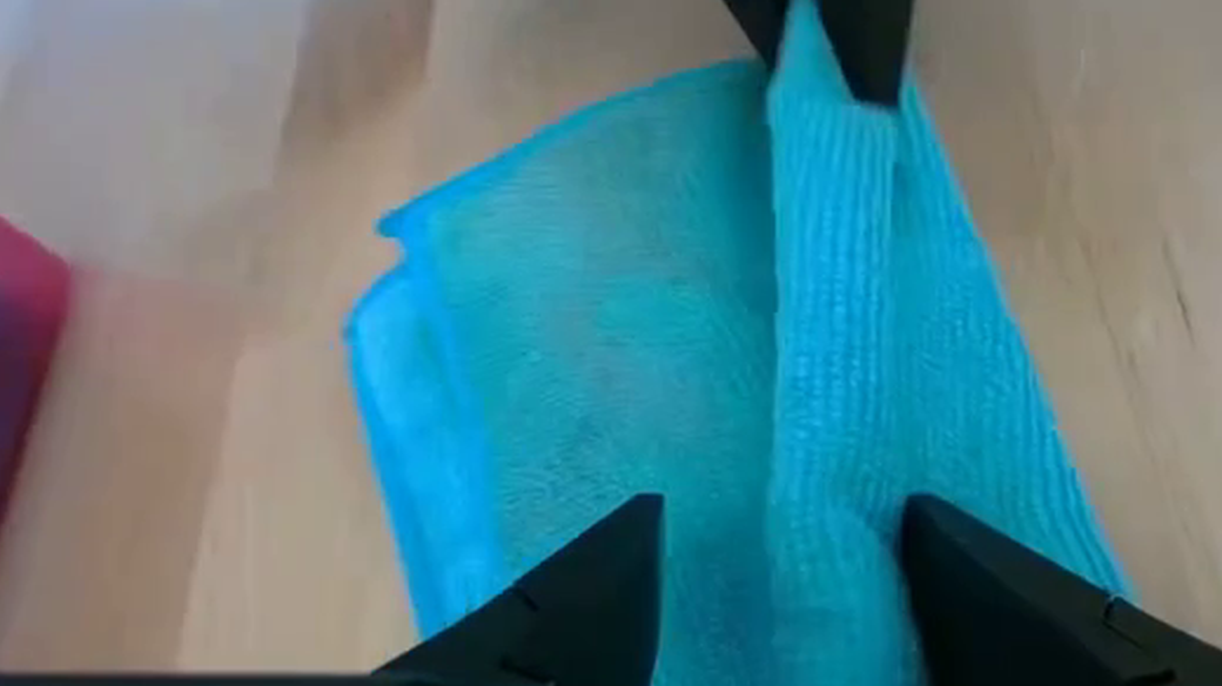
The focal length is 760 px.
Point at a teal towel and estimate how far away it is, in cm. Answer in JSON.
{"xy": [687, 315], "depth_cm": 13.9}
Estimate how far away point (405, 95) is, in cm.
19.0
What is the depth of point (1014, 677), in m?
0.073
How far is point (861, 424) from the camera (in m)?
0.112
